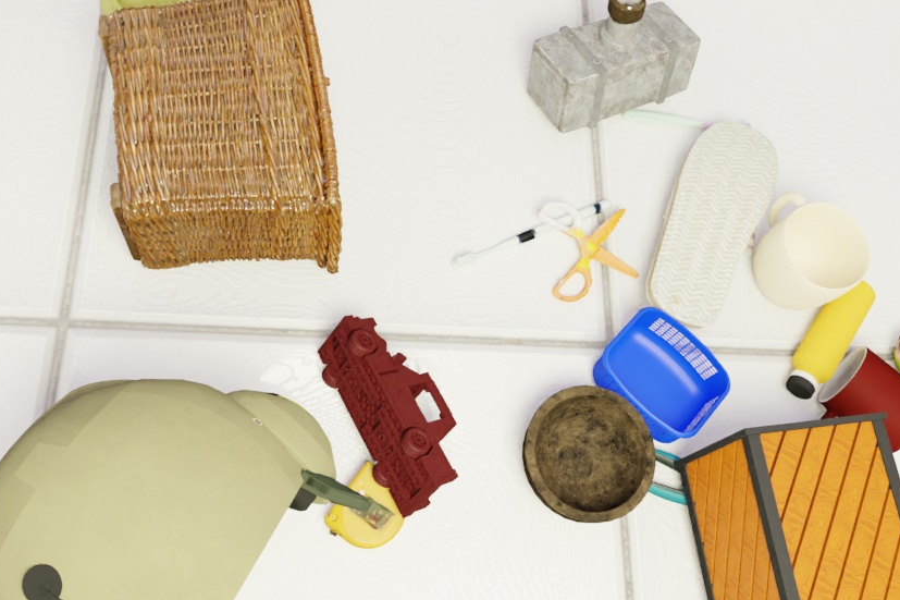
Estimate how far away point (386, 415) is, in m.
0.835
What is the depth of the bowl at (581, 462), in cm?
90.5
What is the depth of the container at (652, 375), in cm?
95.5
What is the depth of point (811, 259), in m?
0.984
